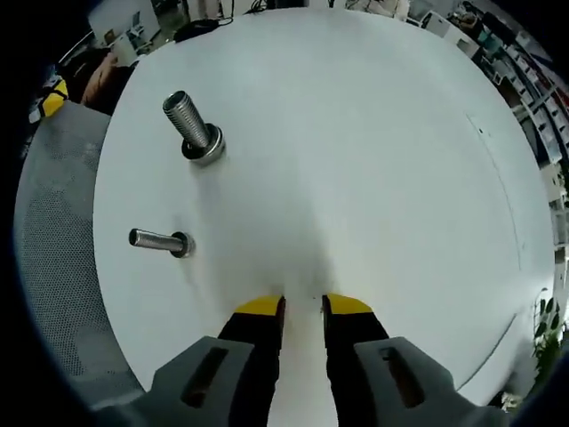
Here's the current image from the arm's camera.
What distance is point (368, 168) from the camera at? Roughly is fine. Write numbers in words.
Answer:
fifteen centimetres
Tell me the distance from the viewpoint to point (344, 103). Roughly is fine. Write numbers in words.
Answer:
seventeen centimetres
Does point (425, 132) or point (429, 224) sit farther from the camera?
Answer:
point (425, 132)
